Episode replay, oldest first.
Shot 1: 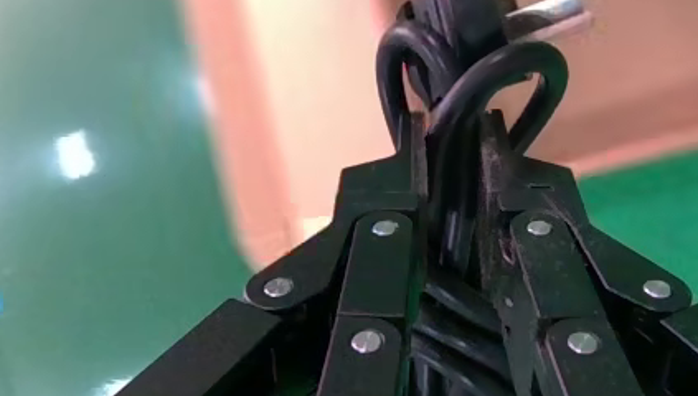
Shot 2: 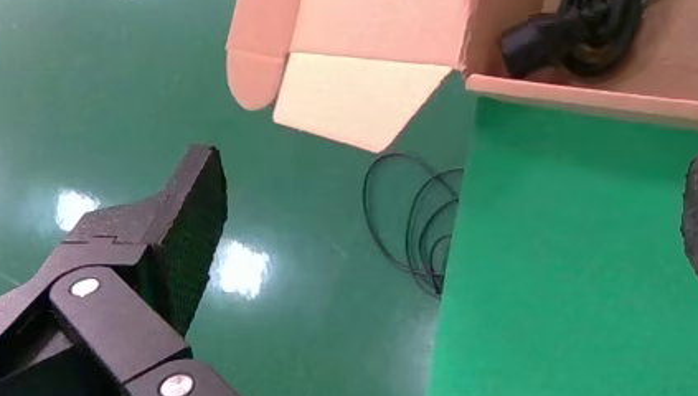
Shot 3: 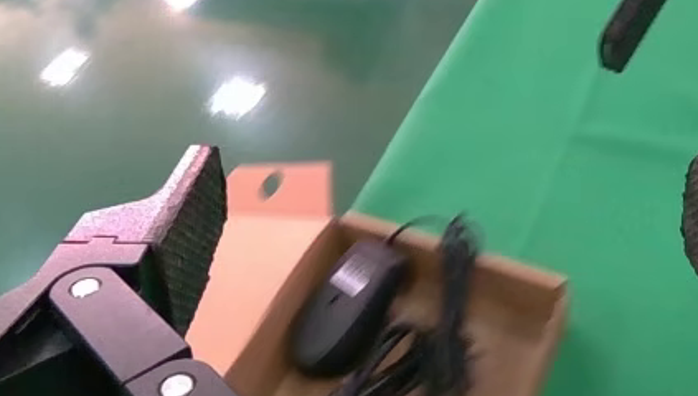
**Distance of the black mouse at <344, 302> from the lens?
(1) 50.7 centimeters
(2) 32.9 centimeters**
1

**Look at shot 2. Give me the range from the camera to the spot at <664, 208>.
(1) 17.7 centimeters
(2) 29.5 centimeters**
2

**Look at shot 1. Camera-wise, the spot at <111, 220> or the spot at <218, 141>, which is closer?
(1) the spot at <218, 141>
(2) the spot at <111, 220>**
1

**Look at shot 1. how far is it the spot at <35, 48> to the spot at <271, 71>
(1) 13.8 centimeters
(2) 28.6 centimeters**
2

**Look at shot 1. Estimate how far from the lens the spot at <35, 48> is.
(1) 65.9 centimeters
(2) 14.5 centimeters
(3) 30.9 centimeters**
1

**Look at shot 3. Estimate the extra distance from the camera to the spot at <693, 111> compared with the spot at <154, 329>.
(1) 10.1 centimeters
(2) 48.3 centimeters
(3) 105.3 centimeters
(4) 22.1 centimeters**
2

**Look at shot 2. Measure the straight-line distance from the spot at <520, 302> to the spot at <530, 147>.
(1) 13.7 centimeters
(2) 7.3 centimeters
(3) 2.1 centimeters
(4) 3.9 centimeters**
2

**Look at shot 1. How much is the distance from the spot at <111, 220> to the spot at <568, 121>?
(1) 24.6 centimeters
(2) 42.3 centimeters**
2

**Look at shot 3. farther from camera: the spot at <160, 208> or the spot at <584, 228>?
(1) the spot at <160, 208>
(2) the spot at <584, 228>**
2

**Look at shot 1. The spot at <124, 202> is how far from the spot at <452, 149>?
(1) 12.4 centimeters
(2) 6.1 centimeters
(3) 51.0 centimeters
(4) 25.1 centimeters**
3

